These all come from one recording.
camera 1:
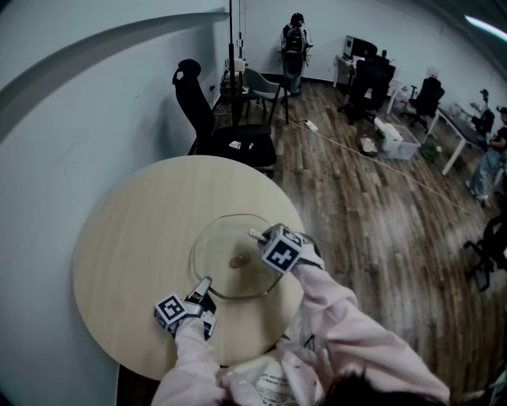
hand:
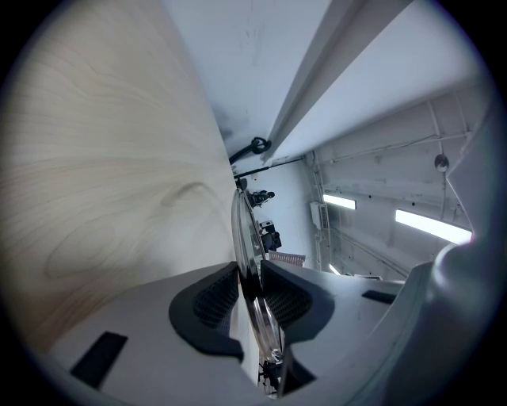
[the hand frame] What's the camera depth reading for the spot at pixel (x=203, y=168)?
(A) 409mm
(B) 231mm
B
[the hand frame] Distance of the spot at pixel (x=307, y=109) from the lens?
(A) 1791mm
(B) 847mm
B
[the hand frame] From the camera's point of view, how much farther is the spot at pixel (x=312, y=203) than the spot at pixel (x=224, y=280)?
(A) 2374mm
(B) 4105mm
B
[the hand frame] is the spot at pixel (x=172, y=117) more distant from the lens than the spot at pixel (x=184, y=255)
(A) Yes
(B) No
A
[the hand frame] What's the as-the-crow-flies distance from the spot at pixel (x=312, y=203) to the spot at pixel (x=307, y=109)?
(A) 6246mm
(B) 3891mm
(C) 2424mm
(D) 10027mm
B
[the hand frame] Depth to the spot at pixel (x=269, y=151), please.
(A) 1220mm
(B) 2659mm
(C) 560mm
B
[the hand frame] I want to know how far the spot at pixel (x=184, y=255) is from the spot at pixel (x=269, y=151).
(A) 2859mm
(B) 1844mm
A
